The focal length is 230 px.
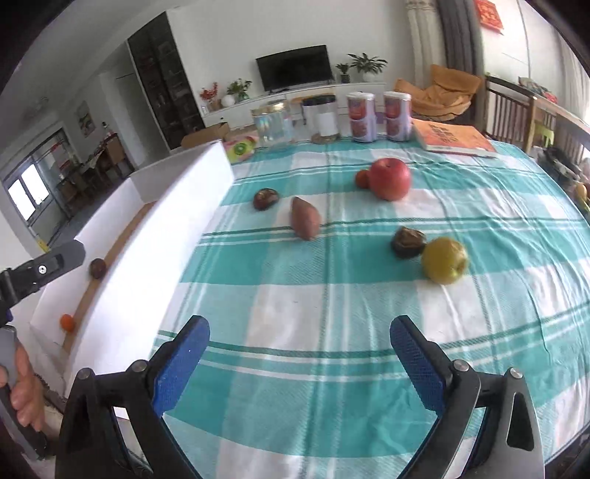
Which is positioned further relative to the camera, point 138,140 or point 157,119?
point 138,140

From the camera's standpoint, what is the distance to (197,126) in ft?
8.533

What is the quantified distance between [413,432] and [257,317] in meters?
0.185

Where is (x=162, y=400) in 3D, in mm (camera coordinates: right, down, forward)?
(-46, 50, 55)

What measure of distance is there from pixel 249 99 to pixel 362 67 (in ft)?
4.732

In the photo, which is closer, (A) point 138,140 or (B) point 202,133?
(B) point 202,133

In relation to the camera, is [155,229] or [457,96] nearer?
[155,229]

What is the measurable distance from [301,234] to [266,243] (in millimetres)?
49

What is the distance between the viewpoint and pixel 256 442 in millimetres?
137

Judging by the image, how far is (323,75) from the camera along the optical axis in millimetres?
2077

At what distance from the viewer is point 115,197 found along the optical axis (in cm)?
40.7

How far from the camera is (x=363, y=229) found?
0.277 metres

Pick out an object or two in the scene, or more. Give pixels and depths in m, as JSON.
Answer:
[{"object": "round yellow-green apple", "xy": [444, 260], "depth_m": 0.189}]

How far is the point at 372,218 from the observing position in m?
0.288

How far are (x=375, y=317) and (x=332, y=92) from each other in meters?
2.732

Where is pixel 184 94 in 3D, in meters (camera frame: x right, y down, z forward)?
(-1.548, -2.148, 2.221)

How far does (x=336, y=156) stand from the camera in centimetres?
43.4

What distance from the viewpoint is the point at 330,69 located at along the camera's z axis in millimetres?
2004
